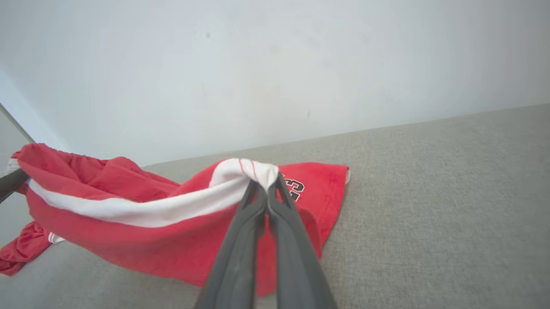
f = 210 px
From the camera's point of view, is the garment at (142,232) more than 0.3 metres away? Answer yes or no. No.
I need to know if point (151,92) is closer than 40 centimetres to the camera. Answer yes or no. No.
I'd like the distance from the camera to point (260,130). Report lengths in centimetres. 60.4 centimetres.
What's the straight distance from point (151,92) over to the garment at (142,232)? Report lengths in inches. 25.3 inches.
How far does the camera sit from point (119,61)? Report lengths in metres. 0.604 metres.
